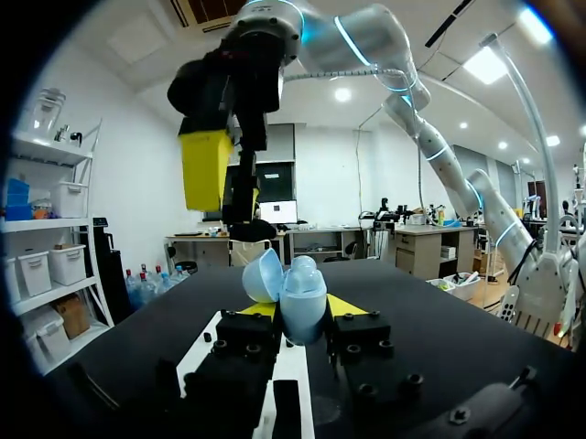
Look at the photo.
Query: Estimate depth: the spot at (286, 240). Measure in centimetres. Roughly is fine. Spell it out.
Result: two hundred fifty-two centimetres
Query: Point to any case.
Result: (301, 303)
